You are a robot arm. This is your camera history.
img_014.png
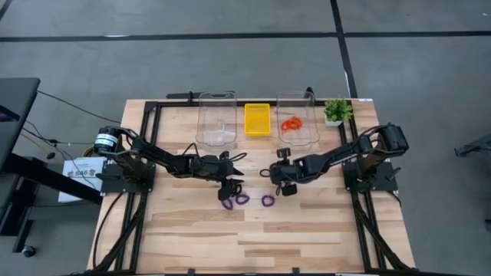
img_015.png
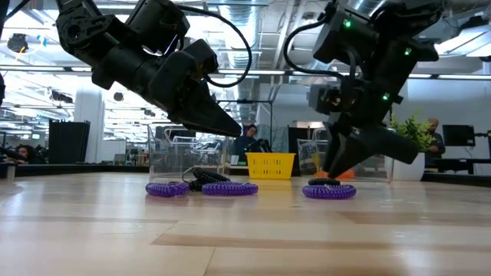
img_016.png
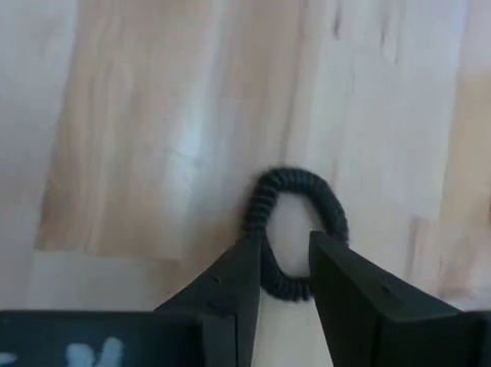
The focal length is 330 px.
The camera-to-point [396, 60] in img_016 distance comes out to 0.155 m.
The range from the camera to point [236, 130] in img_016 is 0.123 m.
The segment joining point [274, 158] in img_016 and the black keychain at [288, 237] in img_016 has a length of 0.032 m.
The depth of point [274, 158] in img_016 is 0.129 m.
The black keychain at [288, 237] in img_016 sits 0.132 m from the camera.
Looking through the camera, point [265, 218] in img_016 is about 0.123 m away.
